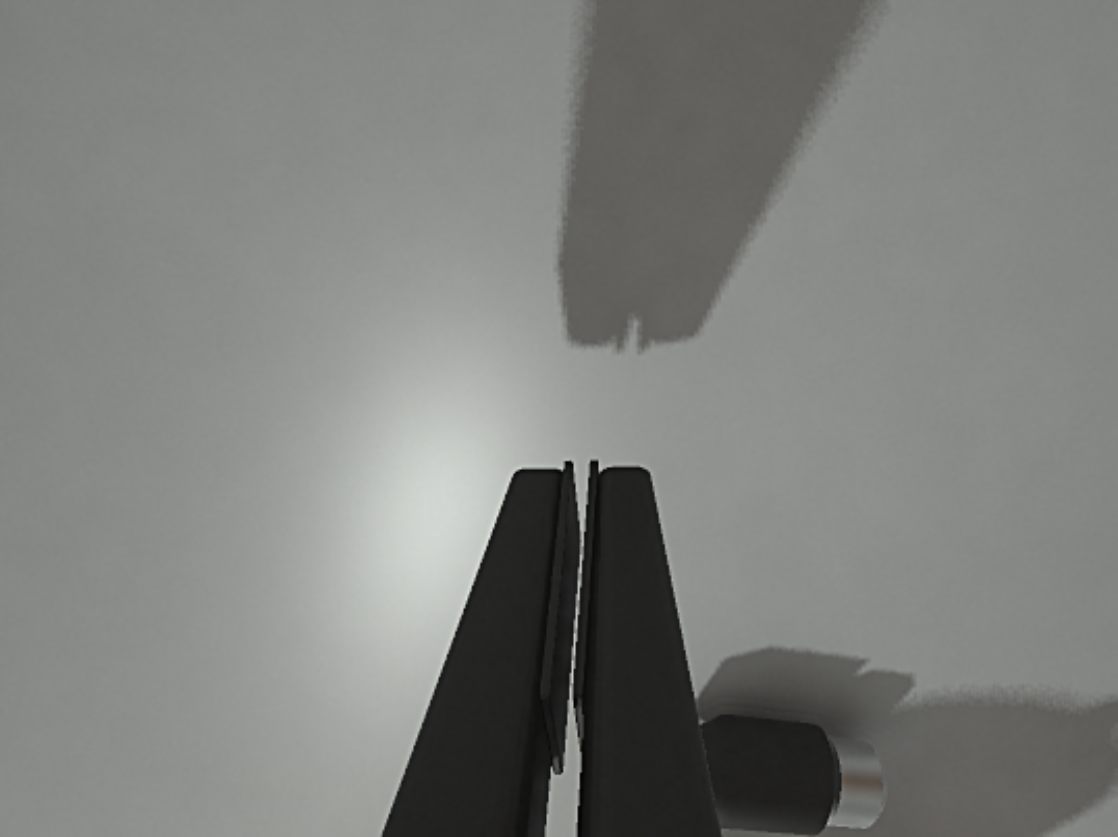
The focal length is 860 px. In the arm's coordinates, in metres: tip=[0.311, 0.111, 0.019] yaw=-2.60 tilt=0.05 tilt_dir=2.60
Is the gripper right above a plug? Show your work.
Plug: pixel (790, 775)
Spot straight below the gripper: (588, 416)
Error right in the picture ≈ 0.033 m
Error up in the picture ≈ -0.085 m
Picture right, in the arm's axes = (cos(yaw), sin(yaw)) = (cos(-2.60), sin(-2.60)) = (-0.857, -0.516)
Picture up, in the arm's axes = (-sin(yaw), cos(yaw)) = (0.516, -0.857)
Move = error right * picture right + error up * picture up = 0.033 * (-0.857, -0.516) + (-0.085) * (0.516, -0.857) = (-0.072, 0.056) m
New position = tip + move = (0.311, 0.111) + (-0.072, 0.056) = (0.239, 0.167) m
Length of the move = sqrt((-0.072)^2 + 0.056^2) = 0.091 m
Lined up (within 0.02 m)? 0.091 >= 0.02, so no
